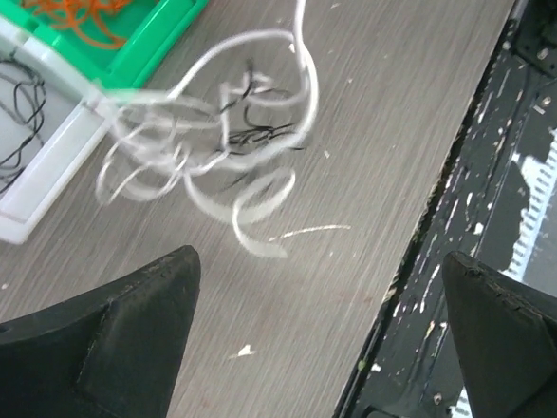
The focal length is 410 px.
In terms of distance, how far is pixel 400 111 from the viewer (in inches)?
15.95

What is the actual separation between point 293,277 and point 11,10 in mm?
275

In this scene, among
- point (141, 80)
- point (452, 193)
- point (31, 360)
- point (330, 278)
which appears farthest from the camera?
point (452, 193)

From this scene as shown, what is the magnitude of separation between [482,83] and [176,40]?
324 mm

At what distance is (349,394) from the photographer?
1.229 ft

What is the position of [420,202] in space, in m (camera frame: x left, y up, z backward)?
(-0.145, 0.006, -0.402)

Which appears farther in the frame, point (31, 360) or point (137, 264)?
point (137, 264)

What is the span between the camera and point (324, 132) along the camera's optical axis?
0.39 meters

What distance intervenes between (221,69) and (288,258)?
17.9 cm

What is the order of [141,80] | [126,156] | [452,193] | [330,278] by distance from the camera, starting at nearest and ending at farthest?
[141,80]
[126,156]
[330,278]
[452,193]

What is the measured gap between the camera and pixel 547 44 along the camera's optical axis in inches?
17.34

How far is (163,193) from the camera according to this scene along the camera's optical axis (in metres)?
0.36

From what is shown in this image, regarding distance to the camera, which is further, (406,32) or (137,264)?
(406,32)

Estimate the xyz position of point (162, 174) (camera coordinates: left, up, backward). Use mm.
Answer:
(96, 29, -357)

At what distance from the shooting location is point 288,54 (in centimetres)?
38.7

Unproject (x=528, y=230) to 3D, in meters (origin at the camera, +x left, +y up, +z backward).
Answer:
(-0.275, -0.024, -0.422)

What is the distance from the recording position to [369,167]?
394 mm

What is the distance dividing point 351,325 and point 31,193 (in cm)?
27.6

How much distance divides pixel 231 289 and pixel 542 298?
0.29 meters

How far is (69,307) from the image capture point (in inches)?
3.78

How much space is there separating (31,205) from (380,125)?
299 mm

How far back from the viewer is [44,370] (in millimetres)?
72

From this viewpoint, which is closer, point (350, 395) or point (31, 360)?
point (31, 360)
